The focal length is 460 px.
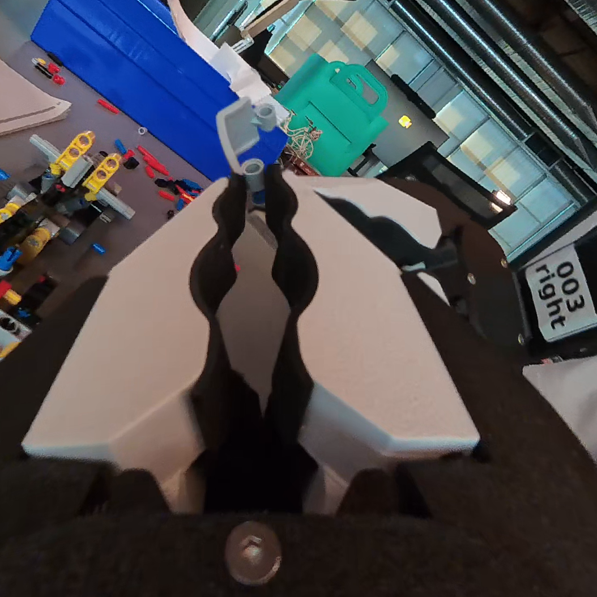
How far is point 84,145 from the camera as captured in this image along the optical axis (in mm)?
203

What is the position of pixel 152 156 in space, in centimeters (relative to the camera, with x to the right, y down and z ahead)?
(-14.6, -14.3, 42.4)

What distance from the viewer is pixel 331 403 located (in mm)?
73

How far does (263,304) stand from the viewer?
39.4 centimetres

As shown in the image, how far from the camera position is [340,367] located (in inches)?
3.12

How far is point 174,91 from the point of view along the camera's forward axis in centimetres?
45.2

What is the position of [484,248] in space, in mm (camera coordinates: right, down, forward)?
(92, -27, 236)

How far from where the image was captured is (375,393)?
7.6 cm

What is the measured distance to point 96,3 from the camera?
0.391 meters

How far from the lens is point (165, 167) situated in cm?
44.7

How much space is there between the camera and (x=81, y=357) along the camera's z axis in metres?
0.077

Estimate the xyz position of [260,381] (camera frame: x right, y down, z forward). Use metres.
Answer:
(-0.026, 0.051, 0.305)
